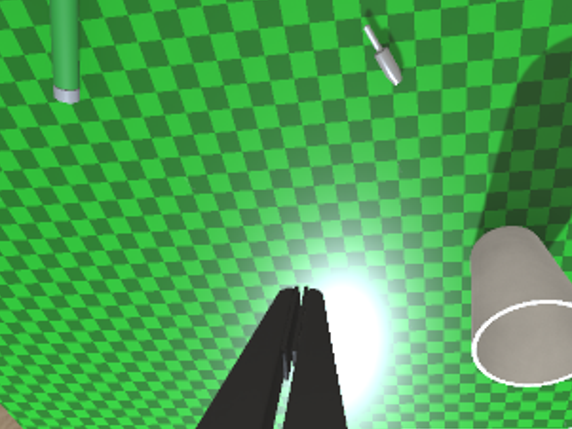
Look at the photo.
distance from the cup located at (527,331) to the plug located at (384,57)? 23.1 centimeters
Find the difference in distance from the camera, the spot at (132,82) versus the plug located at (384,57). 5.6 centimeters
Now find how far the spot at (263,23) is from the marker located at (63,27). 12.5 centimeters
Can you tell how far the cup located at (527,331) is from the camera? 33.7 centimeters
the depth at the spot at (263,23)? 31.5 centimeters
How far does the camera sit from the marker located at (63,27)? 32.8 centimeters
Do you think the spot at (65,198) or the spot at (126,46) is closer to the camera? the spot at (126,46)
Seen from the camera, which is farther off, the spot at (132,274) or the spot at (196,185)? the spot at (132,274)
